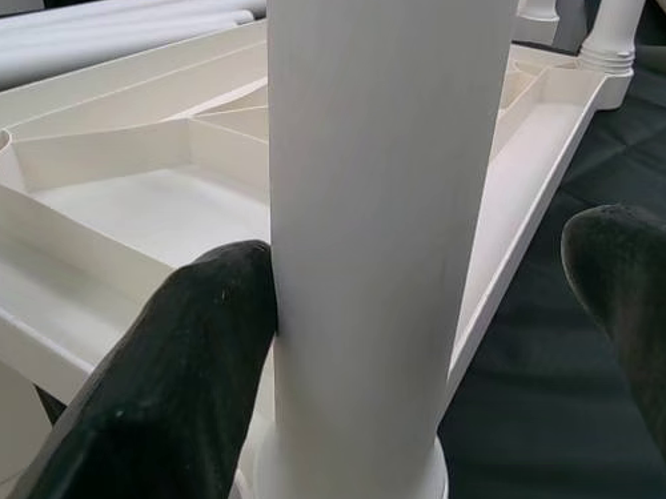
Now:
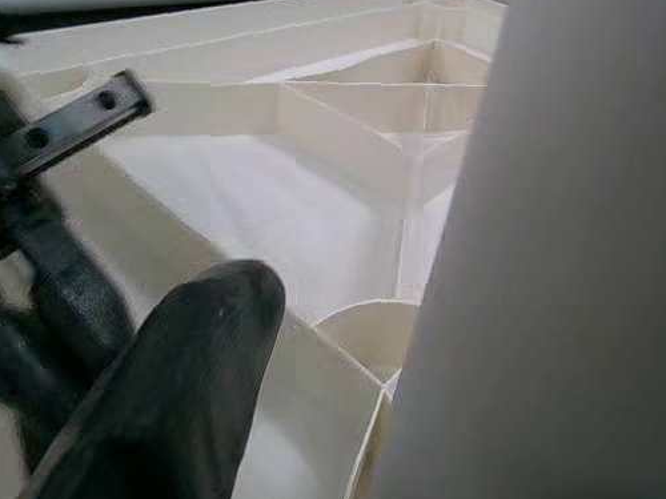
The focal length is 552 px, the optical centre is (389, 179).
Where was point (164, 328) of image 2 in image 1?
on the gripper
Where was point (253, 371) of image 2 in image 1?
on the gripper
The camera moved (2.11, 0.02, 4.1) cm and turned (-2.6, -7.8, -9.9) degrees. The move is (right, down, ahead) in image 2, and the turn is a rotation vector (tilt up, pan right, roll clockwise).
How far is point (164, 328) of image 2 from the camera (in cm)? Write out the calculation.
Same point in image 1: it moves with the camera, so can't triangulate
Depth ≈ 6.9 cm
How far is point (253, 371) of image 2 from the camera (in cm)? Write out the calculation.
Same point in image 1: it moves with the camera, so can't triangulate
Depth ≈ 8.0 cm
